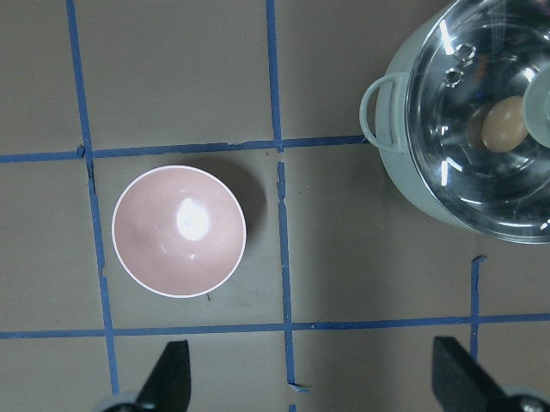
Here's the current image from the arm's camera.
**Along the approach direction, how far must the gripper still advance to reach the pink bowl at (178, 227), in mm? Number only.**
344

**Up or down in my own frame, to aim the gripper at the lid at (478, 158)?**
up

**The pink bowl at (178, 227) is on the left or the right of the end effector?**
left

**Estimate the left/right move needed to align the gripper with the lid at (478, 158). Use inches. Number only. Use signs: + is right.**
8.0

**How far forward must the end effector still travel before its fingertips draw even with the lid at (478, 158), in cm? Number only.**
28.6

